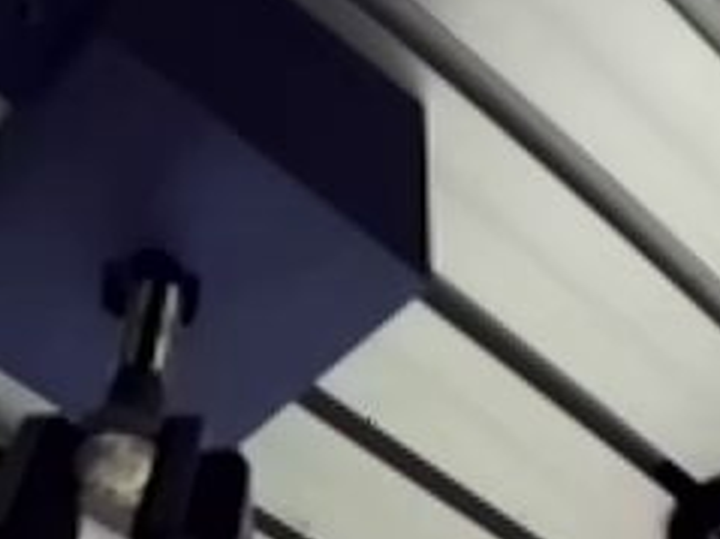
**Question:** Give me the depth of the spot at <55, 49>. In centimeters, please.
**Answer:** Maybe 24.7 cm.

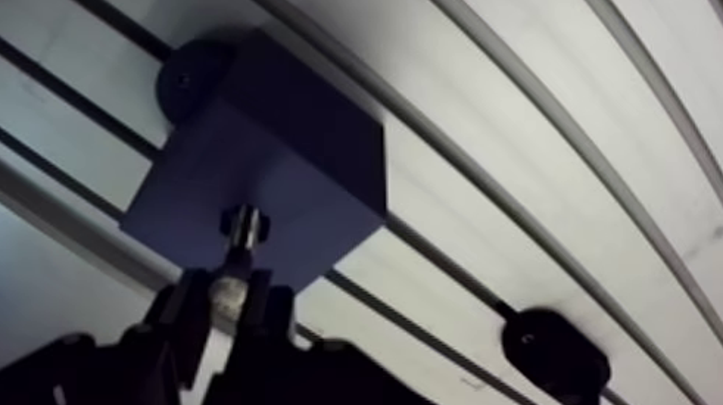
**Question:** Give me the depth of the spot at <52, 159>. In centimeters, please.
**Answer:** Maybe 27.1 cm.

